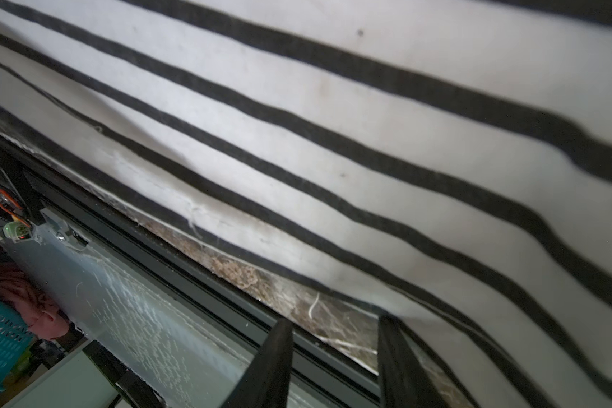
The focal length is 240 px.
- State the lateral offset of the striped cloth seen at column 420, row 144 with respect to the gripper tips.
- right by 0.8 in
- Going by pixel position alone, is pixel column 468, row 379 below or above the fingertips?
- below
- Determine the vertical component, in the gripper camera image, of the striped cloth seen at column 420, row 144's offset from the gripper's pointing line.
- up by 2.8 in
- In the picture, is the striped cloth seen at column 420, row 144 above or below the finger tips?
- above
